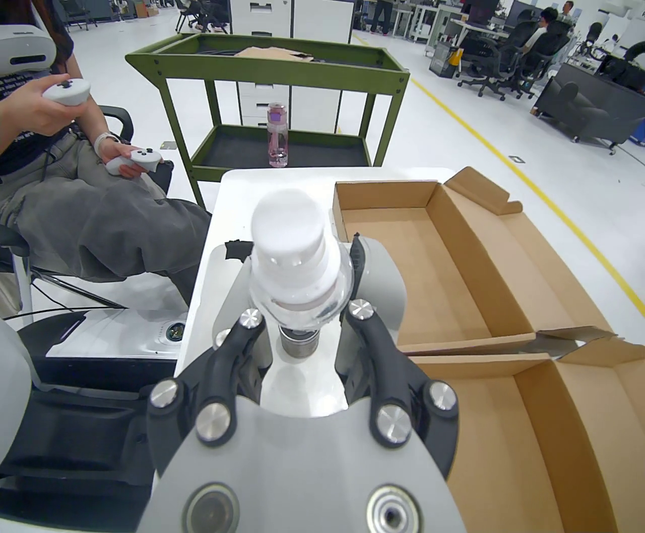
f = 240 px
How far away does the spot at x=512, y=21 sit from the point where this was shot?
A) 41 feet
B) 10 feet
C) 20 feet
D) 5 feet
Answer: B
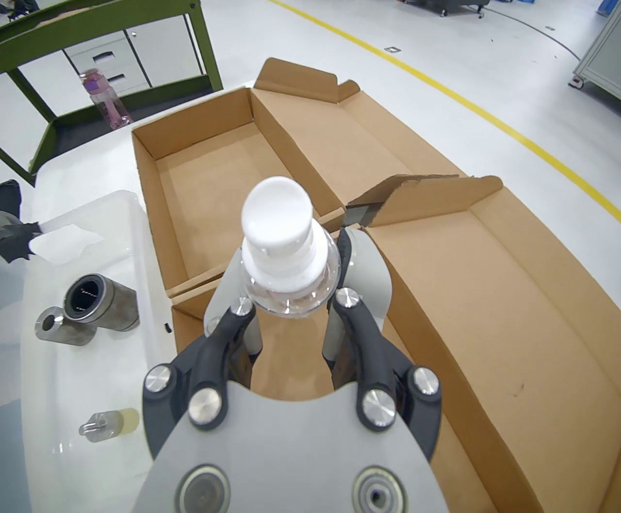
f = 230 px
How far away does the spot at x=540, y=97 sit from the point where this was shot?
A) 8 feet
B) 5 feet
C) 12 feet
Answer: B
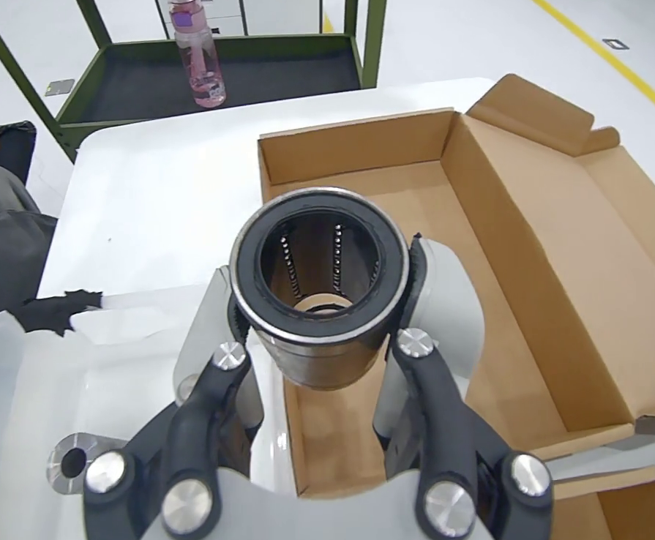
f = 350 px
How far away does the spot at x=241, y=38 sit from the point where this was shot?
A) 3 feet
B) 2 feet
Answer: A
